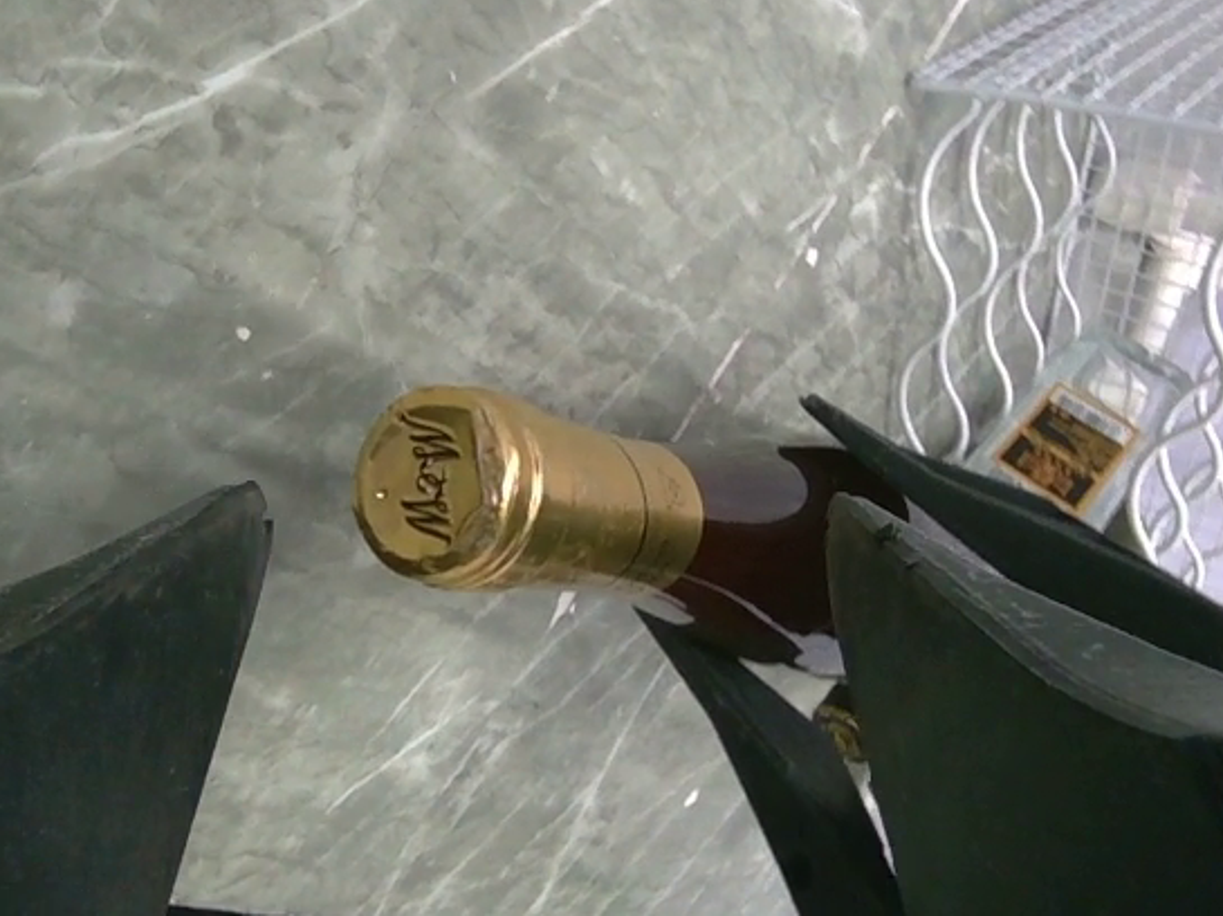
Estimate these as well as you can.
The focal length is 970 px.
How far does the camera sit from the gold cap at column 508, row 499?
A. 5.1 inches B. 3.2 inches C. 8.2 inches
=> A
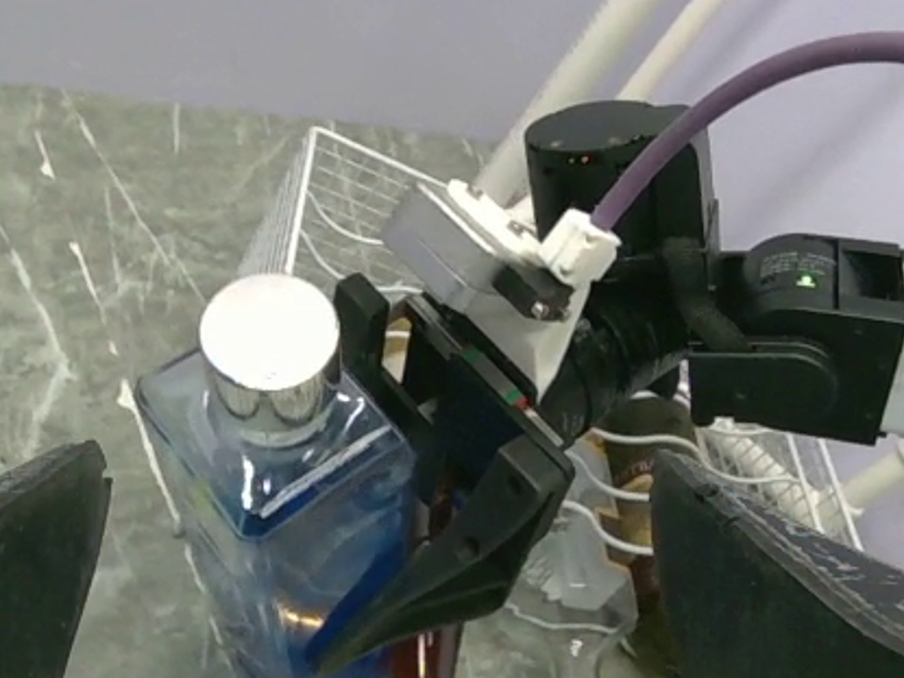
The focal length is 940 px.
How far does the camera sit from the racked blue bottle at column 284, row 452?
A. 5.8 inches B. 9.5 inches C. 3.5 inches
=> B
